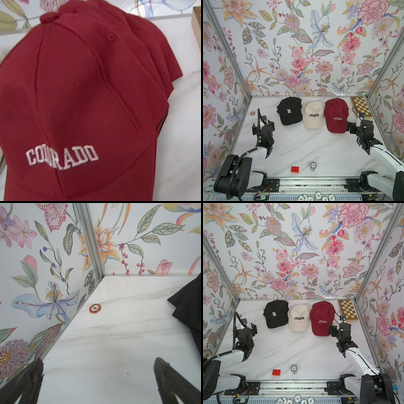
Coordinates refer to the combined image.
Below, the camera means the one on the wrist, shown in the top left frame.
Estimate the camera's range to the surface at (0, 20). The camera sees the surface at (0, 20) at a depth of 54.1 cm.
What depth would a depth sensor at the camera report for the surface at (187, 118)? The surface at (187, 118) has a depth from the camera of 27.2 cm.
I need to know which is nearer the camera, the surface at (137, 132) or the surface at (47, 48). Of the surface at (47, 48) and the surface at (137, 132), the one nearer the lens is the surface at (47, 48).
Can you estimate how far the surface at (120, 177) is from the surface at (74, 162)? The surface at (74, 162) and the surface at (120, 177) sit about 5.2 cm from each other.
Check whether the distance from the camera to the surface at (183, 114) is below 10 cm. No.
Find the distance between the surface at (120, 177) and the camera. The surface at (120, 177) lies at roughly 21.5 cm from the camera.
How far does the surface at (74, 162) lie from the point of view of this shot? The camera sees the surface at (74, 162) at a depth of 19.6 cm.
